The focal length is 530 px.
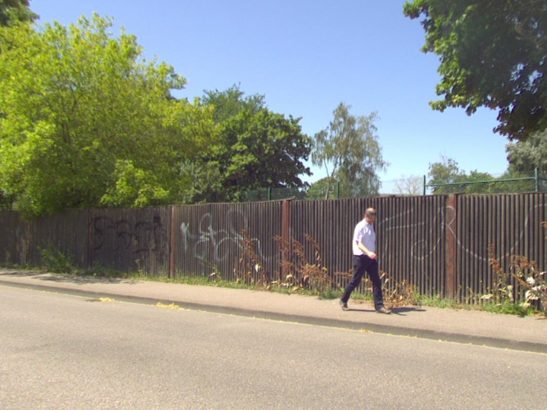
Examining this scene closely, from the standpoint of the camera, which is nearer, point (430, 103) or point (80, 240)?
point (430, 103)

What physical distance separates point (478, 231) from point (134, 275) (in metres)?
10.1

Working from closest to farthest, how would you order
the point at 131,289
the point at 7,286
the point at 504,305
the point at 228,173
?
the point at 504,305
the point at 131,289
the point at 7,286
the point at 228,173

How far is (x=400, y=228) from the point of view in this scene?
10570mm

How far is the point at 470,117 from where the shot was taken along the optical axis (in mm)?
16677

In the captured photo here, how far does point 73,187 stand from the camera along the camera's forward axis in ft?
52.4

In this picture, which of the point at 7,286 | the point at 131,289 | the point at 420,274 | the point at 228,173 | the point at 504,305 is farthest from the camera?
the point at 228,173

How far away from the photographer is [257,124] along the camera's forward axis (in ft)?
215

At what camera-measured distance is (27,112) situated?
16.1 m

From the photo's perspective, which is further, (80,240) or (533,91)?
(80,240)

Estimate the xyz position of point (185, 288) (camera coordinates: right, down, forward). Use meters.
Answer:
(-2.15, 2.00, 13.26)

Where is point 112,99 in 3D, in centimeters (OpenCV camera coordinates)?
(-554, -355, 1888)

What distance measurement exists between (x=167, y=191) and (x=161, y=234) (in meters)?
2.96

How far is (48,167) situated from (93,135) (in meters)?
1.66

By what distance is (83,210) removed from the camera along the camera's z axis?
17.7 metres

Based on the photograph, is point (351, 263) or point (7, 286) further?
point (7, 286)

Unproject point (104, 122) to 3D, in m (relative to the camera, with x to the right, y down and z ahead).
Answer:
(-5.29, -2.53, 17.18)

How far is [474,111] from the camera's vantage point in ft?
54.2

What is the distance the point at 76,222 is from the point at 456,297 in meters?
13.0

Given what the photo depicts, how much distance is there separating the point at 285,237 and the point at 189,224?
3287 mm

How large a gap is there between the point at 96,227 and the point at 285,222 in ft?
24.8

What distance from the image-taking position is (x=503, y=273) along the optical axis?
28.3ft

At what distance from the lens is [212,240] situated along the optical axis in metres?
13.9
